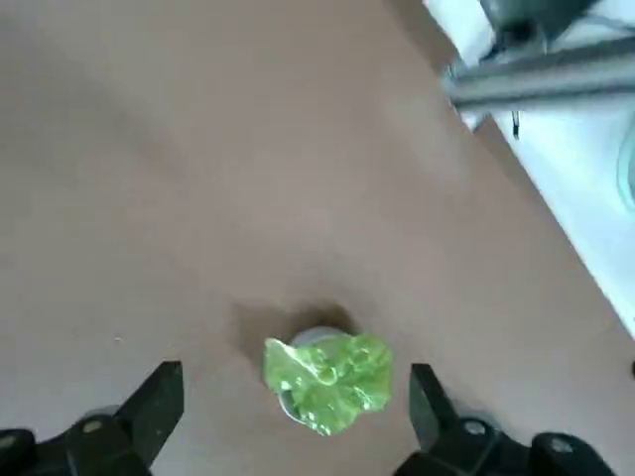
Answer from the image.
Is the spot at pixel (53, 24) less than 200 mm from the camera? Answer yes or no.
No.
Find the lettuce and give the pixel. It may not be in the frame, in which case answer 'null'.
(327, 382)
